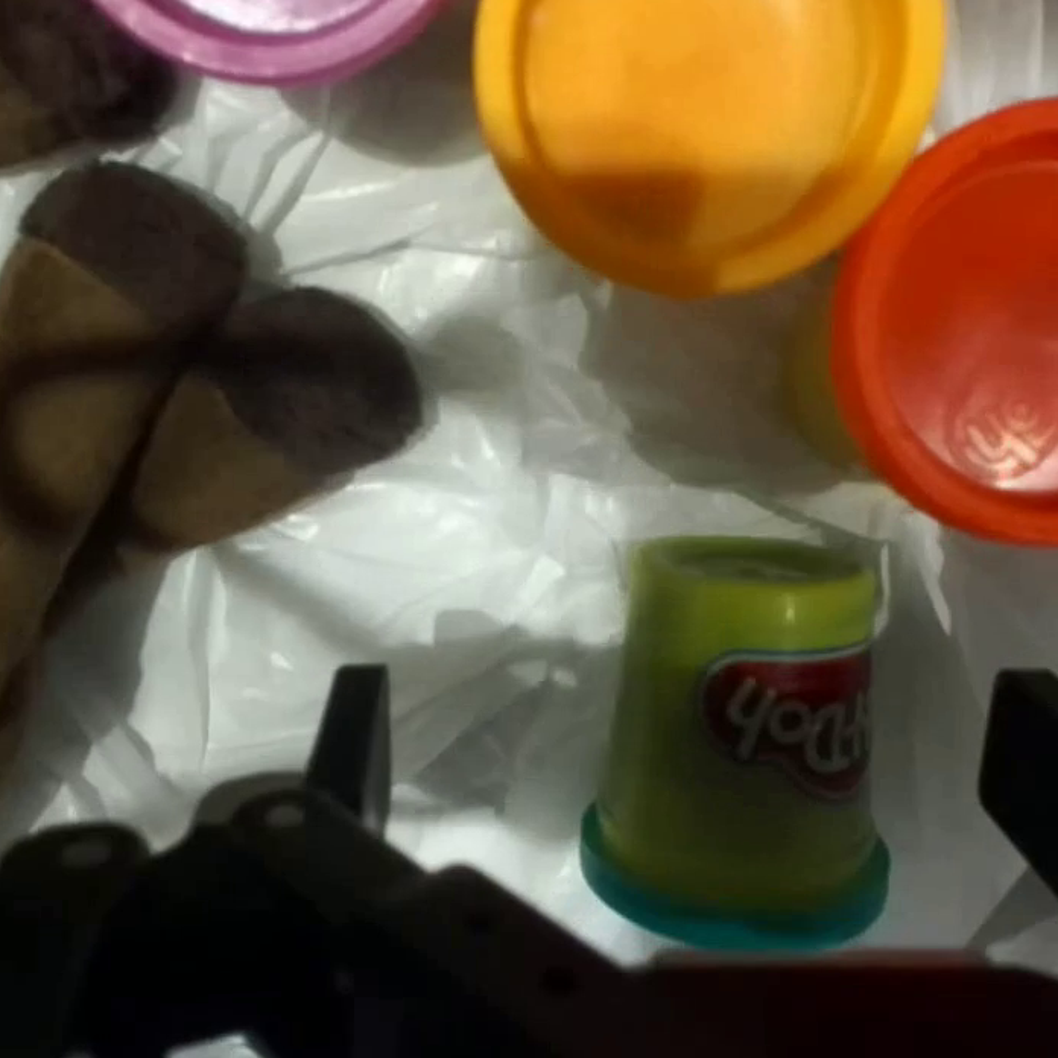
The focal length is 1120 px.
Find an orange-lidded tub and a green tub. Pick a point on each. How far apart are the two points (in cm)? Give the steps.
Orange-lidded tub: at (706, 128), depth ≈ 12.6 cm
Green tub: at (748, 731), depth ≈ 16.2 cm
Offset across the image ≈ 7.5 cm
Depth offset = 16.2 - 12.6 = 3.6 cm
Straight-line distance = √(offset across the image² + depth offset²) = √(7.5² + 3.6²) = 8.3 cm
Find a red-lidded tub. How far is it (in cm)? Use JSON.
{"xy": [1040, 329], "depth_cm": 13.2}
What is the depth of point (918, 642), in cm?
19.5
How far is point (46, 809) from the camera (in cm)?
20.4
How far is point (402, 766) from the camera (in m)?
0.206
